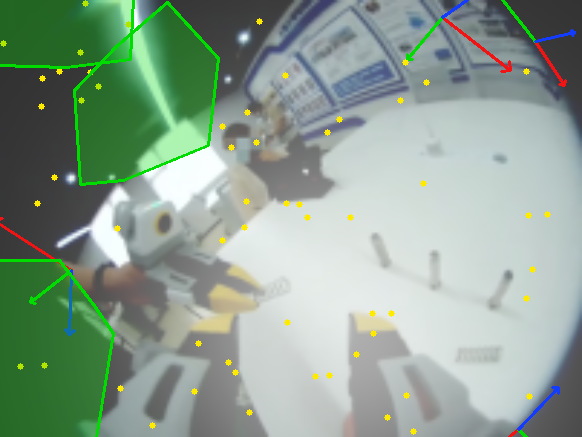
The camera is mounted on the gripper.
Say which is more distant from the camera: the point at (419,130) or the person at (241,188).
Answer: The person at (241,188).
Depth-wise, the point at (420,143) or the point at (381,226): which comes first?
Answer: The point at (381,226).
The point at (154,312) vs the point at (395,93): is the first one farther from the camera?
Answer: Yes.
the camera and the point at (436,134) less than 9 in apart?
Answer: No.
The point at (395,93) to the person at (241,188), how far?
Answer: 79.9 in.
